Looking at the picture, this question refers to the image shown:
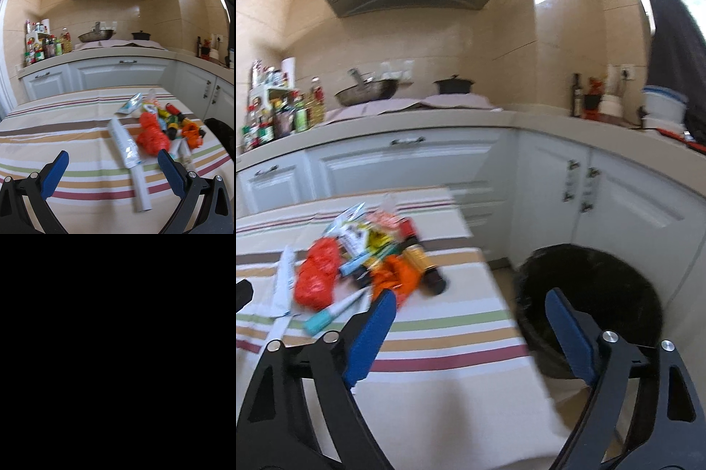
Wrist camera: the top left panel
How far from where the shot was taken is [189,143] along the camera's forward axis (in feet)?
0.589

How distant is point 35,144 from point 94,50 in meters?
0.616

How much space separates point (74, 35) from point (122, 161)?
1.288 meters

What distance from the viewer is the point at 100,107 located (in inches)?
13.06

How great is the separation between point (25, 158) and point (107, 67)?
26.81 inches

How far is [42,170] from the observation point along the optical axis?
0.222 feet

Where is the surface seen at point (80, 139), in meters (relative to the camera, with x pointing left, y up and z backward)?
(0.079, -0.047, -0.225)

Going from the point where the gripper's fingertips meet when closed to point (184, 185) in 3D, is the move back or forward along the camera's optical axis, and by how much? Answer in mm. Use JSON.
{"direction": "back", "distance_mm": 73}

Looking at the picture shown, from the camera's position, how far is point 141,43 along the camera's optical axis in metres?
0.686

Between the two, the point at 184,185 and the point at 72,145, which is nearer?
the point at 184,185

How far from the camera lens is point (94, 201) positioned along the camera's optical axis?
0.394 feet

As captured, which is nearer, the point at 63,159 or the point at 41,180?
the point at 41,180

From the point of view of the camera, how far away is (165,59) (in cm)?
70.0

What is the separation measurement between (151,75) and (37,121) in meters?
0.779

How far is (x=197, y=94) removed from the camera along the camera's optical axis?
0.590m

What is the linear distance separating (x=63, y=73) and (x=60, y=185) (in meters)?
0.687

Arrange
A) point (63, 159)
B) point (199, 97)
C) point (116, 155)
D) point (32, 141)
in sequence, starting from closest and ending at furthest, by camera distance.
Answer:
1. point (63, 159)
2. point (116, 155)
3. point (32, 141)
4. point (199, 97)

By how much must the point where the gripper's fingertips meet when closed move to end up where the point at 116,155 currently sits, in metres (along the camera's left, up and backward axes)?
(-0.005, -0.030, -0.062)

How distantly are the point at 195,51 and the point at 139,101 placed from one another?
98.7cm

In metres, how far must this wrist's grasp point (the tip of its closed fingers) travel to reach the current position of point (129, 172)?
0.065

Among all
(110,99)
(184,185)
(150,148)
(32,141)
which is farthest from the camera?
(110,99)

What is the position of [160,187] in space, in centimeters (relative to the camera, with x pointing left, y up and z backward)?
(-6.9, -10.8, -13.4)

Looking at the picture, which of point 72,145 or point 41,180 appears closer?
point 41,180

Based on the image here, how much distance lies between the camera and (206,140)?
0.657 ft

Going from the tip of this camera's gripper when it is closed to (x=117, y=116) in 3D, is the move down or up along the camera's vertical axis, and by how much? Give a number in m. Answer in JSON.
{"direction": "up", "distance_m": 0.041}

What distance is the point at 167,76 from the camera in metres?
0.787

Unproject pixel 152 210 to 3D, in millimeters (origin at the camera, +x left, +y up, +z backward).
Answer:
(-51, -128, -106)
